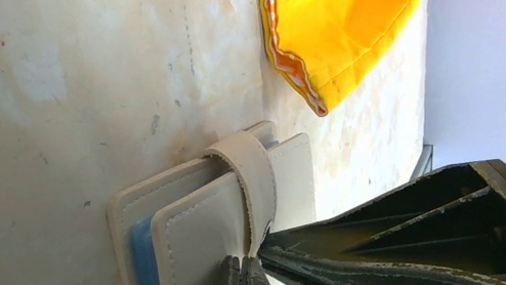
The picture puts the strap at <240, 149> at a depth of 15.3 centimetres.
